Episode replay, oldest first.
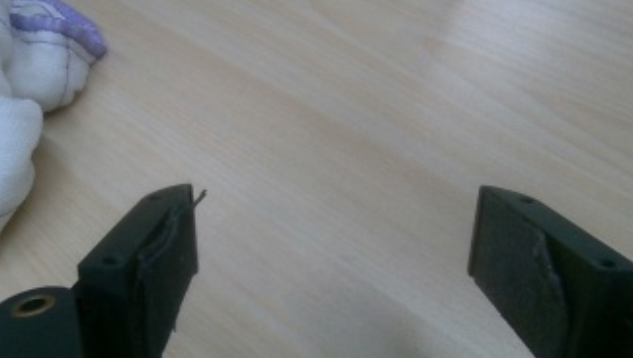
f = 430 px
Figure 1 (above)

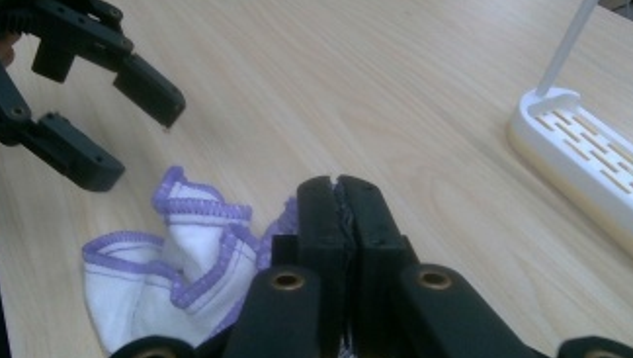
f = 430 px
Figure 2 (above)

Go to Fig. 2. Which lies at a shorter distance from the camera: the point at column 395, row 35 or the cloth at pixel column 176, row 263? That would be the cloth at pixel column 176, row 263.
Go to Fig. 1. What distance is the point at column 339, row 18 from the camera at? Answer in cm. About 20.8 centimeters from the camera.
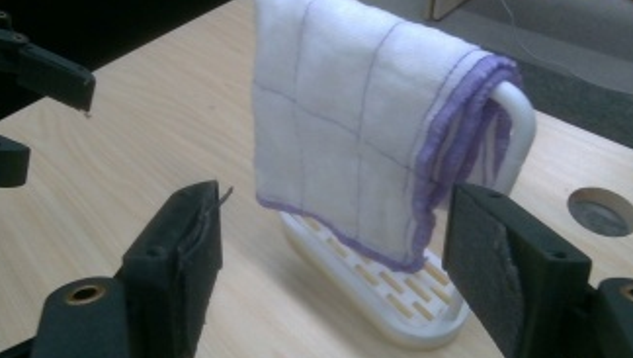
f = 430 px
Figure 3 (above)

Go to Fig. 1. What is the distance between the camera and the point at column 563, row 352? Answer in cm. About 7.3 centimeters.
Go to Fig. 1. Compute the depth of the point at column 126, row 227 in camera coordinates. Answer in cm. Close to 7.5 centimeters.
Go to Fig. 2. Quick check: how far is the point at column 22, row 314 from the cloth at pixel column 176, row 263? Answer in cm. Somewhere around 8.0 centimeters.
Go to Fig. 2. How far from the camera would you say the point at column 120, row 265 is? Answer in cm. Around 22.1 centimeters.
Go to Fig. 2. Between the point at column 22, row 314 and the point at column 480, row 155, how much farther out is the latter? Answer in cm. The point at column 480, row 155 sits 10.2 centimeters further back.
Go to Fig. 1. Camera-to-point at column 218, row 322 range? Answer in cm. I'd say 13.3 centimeters.
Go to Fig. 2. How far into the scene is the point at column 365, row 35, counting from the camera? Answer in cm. Its depth is about 39.9 centimeters.
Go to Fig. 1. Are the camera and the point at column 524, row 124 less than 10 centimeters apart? No.
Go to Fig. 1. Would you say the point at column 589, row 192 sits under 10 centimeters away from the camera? No.
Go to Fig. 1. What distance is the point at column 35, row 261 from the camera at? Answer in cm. 14.2 centimeters.
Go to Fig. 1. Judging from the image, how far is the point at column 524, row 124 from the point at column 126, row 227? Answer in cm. Roughly 15.9 centimeters in a straight line.
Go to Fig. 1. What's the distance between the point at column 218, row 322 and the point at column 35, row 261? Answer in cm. Roughly 6.9 centimeters in a straight line.
